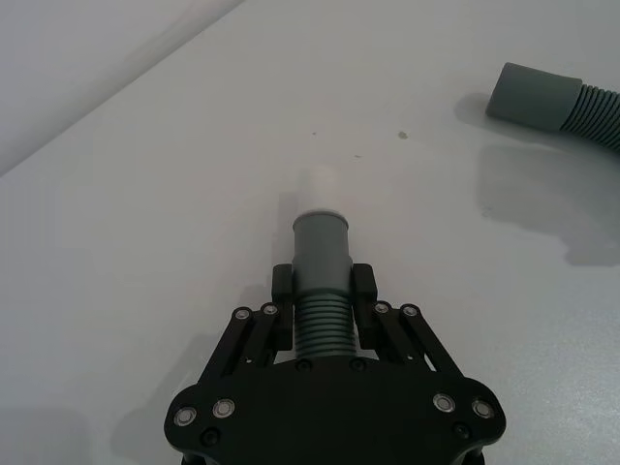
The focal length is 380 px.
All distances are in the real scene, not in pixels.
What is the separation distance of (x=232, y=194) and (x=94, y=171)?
88 mm

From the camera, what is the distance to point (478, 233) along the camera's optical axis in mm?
185

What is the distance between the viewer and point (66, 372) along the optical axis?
0.159 meters

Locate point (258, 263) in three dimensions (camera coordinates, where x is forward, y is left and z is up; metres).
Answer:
(0.183, 0.024, -0.014)

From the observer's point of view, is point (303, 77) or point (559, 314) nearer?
point (559, 314)

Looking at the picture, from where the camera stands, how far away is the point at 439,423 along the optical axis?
8.6 centimetres

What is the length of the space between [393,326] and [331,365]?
0.116ft

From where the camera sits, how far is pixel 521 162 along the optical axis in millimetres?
215

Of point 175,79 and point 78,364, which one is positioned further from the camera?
point 175,79

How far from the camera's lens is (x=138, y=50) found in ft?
0.936

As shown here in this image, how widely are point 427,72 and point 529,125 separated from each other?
72 mm

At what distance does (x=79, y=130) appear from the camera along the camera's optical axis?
0.803ft

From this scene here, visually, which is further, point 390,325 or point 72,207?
point 72,207

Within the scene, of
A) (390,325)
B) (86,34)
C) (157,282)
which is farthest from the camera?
(86,34)

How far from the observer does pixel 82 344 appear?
0.165 m

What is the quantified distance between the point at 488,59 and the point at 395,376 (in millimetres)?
251

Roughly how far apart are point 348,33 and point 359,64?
0.038 meters

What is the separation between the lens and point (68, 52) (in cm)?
24.5

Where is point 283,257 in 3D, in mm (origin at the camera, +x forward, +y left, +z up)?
(183, 12, -11)

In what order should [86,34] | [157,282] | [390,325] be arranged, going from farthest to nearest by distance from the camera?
[86,34] > [157,282] > [390,325]

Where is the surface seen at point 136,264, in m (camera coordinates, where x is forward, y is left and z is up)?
(0.186, 0.085, -0.015)

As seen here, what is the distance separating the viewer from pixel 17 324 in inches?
6.73

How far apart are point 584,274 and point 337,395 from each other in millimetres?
154
